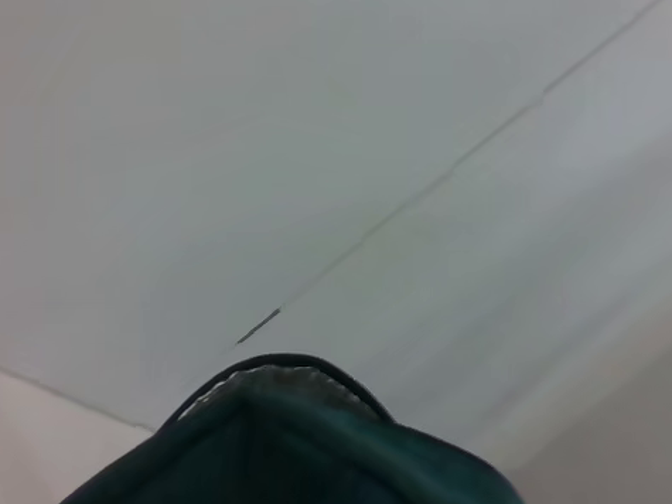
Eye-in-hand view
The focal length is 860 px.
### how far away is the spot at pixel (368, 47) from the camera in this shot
0.509m.

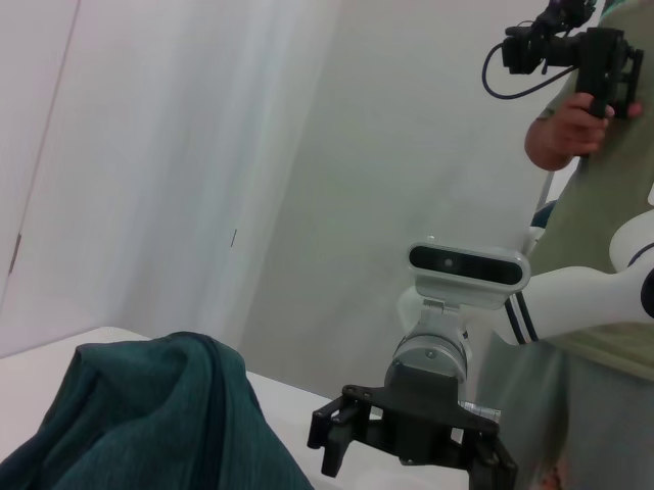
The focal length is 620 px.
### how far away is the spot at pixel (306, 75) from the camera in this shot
1.524m.

